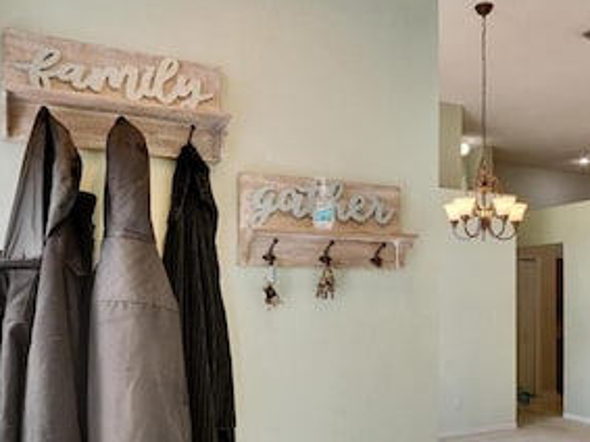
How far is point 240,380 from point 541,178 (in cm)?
786

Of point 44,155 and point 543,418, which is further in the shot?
point 543,418

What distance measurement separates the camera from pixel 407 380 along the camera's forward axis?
2.09 m

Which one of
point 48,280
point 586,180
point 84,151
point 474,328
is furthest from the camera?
point 586,180

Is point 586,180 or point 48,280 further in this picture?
point 586,180

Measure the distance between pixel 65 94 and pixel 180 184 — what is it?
1.20 feet

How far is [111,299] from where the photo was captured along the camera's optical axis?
4.39 feet

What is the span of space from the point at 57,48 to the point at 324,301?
41.5 inches

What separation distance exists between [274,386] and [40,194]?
873 millimetres

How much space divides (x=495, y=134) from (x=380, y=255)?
5.53 metres

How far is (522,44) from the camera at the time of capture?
4646mm

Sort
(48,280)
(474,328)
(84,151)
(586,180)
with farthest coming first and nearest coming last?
1. (586,180)
2. (474,328)
3. (84,151)
4. (48,280)

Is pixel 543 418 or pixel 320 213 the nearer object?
pixel 320 213

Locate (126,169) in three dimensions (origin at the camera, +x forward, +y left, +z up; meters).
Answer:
(1.49, 0.39, 0.11)

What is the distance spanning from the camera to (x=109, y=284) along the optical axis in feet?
4.43

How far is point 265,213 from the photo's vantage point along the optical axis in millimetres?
1911

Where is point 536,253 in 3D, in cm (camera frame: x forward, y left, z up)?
(811, -332, -45)

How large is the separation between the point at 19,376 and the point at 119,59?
3.03ft

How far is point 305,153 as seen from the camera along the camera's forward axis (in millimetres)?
2044

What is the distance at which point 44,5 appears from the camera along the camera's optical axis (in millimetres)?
1815

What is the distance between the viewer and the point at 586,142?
7.25 m

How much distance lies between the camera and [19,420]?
4.40ft

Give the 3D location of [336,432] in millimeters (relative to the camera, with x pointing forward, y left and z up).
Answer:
(1966, -142, -706)
